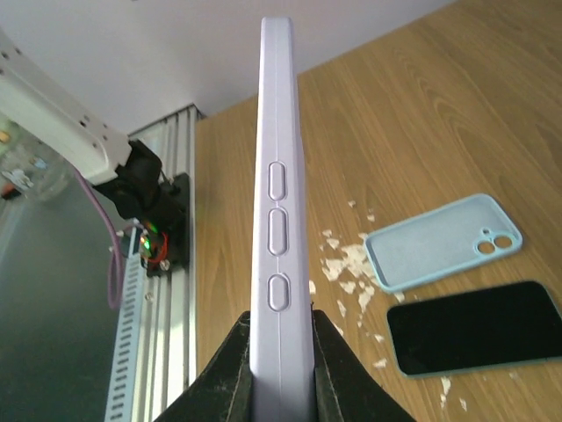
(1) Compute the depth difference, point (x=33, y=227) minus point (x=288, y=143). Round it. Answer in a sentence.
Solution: Along the depth axis, point (x=33, y=227) lies beyond point (x=288, y=143) by 25 in.
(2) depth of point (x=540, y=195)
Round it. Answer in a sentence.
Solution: The camera's distance to point (x=540, y=195) comes out to 15 in.
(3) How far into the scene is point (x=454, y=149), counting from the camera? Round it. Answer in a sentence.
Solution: The depth of point (x=454, y=149) is 17 in.
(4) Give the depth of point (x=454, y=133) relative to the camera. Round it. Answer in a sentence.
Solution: The distance from the camera to point (x=454, y=133) is 18 in.
